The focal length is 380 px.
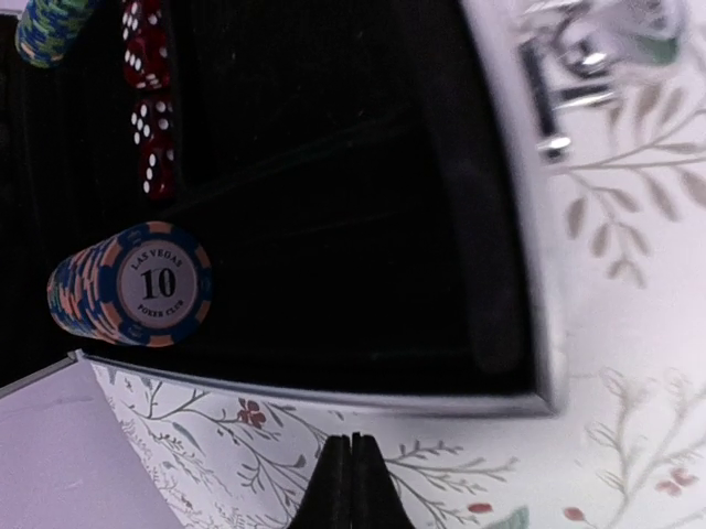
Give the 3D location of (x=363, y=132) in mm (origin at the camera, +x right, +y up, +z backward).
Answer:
(2, 24, -68)

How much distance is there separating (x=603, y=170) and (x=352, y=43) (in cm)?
6.4

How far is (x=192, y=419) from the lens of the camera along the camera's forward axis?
6.74 inches

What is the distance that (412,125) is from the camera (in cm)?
6.4

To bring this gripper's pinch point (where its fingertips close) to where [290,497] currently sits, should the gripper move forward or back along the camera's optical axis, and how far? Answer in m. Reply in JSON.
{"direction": "forward", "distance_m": 0.053}

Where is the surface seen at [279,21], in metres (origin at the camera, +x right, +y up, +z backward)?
(-0.019, 0.065, -0.087)

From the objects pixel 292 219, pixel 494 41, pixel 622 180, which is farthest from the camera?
pixel 292 219

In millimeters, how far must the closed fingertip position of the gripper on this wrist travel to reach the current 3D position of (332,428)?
28

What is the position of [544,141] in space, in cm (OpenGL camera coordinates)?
(4.1, 2.5, -6.9)

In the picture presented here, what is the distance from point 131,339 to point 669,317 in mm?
143

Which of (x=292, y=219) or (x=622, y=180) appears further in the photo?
(x=292, y=219)

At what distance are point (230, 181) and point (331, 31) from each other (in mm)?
45

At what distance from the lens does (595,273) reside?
0.231 feet

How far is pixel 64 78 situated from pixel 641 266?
242 mm

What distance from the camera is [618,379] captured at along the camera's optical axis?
7.1 centimetres

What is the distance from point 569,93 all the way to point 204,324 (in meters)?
0.121

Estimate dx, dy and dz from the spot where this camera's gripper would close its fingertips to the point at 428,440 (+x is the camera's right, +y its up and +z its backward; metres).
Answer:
(0.023, -0.002, -0.009)

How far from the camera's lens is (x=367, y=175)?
0.081 m

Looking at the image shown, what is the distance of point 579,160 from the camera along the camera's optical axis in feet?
0.219

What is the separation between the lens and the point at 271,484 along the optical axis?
5.96 inches

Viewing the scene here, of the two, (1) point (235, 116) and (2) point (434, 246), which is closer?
(2) point (434, 246)

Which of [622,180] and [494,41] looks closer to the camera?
[494,41]

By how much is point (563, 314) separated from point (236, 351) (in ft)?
0.275

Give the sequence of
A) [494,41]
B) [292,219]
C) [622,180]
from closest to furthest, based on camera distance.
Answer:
[494,41] < [622,180] < [292,219]

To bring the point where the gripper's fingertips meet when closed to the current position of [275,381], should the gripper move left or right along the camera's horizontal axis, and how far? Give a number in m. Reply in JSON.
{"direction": "left", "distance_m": 0.017}

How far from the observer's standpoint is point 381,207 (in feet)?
0.281

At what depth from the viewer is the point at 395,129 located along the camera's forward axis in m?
0.065
